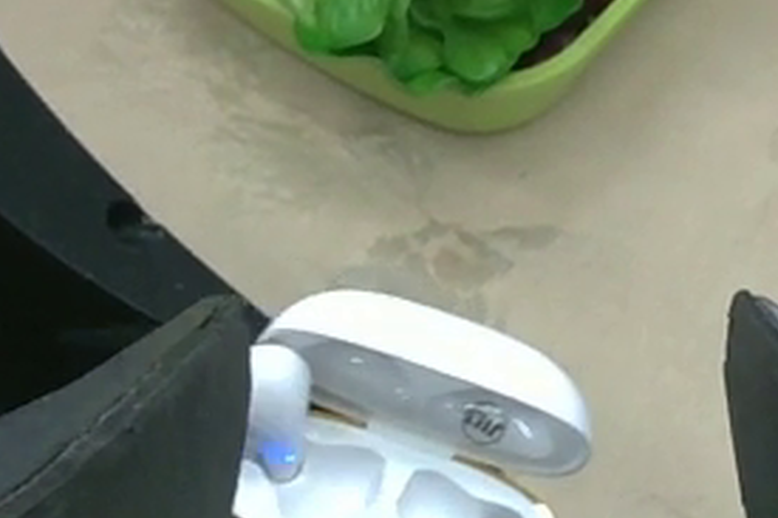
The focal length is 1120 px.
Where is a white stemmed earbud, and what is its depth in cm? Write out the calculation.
Location: (281, 375)
Edge pixels: (280, 346), (280, 482)
Size in pixels = 482 - 346 = 136 px
Actual size ≈ 2.0 cm
Depth = focal length * actual size / size in pixels = 1120 * 2.0 / 136 = 16.5 cm
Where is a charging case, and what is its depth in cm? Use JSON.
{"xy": [437, 409], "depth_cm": 17.3}
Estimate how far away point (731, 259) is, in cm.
54.7
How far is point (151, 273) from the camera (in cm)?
17.5
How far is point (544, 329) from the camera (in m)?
0.53
